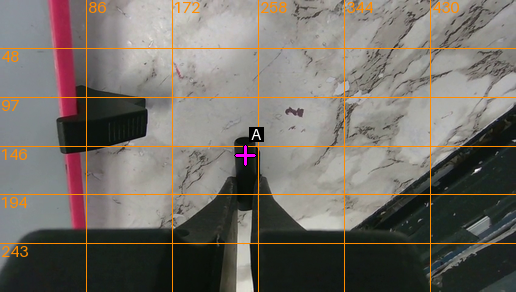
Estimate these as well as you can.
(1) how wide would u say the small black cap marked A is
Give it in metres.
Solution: 0.012
